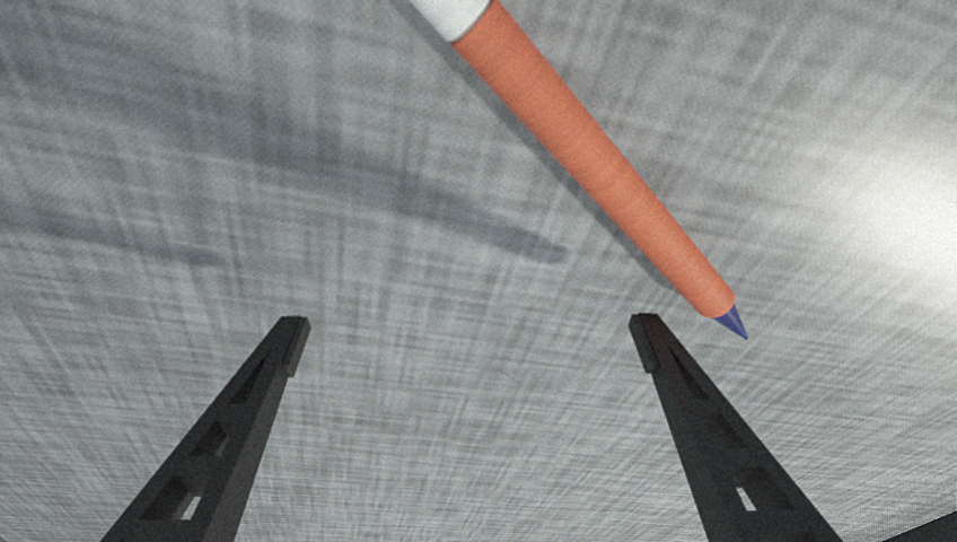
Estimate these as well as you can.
The spot at (948, 424) lies ahead of the gripper tips, along the gripper axis, by 0.6 in.
Measured against the claw, the pen at (579, 146) lies right.
Looking down the gripper's axis, the fingertips are behind the spot at (456, 178) by 0.5 in.
Only counting the approach direction, the spot at (356, 481) is forward of the fingertip plane by 0.6 in.
The lateral shift required before the jaws line up with the spot at (948, 424) is 7.5 in to the right.
